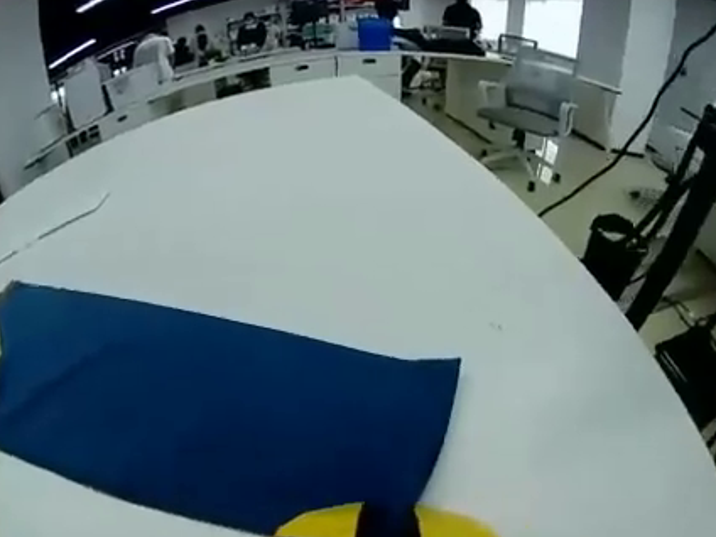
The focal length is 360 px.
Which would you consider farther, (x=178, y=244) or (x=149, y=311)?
(x=178, y=244)

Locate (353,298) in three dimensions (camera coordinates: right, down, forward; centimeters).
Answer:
(-0.3, 1.8, 21.7)

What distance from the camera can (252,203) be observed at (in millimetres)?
332

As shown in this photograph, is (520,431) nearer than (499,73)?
Yes

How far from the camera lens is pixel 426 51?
6.934 ft

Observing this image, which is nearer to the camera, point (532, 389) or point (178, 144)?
point (532, 389)

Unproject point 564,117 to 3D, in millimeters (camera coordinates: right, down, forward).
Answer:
(1244, -1022, 1834)

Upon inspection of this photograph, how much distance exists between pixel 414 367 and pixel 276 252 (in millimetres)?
142

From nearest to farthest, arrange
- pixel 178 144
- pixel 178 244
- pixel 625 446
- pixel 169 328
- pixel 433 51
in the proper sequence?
pixel 625 446 → pixel 169 328 → pixel 178 244 → pixel 178 144 → pixel 433 51

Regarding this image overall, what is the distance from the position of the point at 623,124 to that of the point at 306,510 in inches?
169.92

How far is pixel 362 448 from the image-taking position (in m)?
0.138

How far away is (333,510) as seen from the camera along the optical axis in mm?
90

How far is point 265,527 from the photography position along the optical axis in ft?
0.368

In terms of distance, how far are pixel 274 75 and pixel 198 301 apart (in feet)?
7.118

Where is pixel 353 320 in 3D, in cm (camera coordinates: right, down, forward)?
(-0.2, 2.9, 20.2)

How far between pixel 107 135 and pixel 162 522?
2.468 metres

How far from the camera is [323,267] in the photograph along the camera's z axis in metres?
0.243

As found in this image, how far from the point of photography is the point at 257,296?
8.85 inches

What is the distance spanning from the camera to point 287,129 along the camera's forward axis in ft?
1.754

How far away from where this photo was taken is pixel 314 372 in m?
0.169

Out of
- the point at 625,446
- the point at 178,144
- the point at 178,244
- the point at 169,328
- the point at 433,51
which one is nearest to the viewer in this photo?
the point at 625,446

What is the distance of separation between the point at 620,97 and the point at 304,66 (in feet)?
10.179

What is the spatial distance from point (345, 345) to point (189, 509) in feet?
0.379
